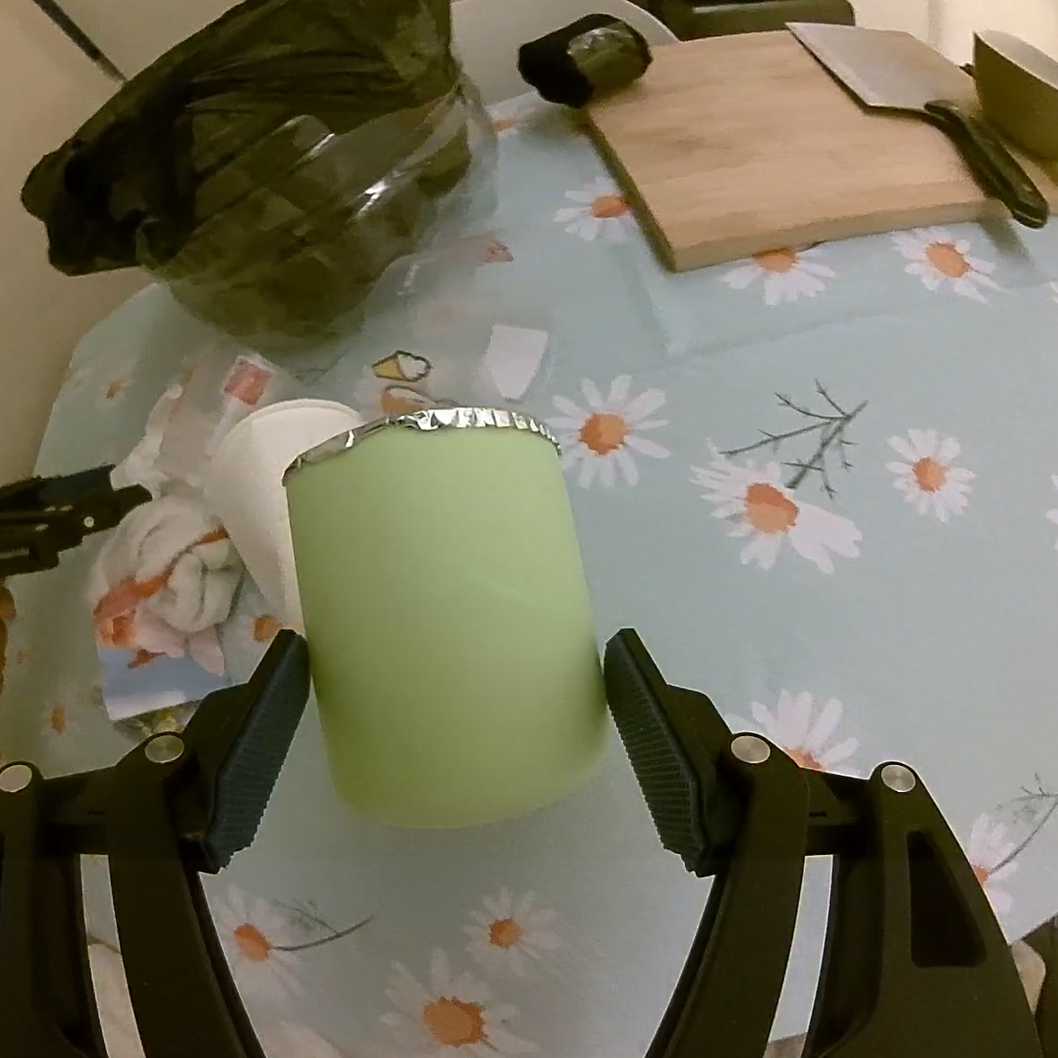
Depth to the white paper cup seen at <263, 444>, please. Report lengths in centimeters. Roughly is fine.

around 22 cm

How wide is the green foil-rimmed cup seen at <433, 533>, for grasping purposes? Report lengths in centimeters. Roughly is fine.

around 6 cm

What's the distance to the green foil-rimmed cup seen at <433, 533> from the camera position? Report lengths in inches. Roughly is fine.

around 4 in

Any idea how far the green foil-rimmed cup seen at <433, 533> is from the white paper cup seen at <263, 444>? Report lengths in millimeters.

around 140 mm

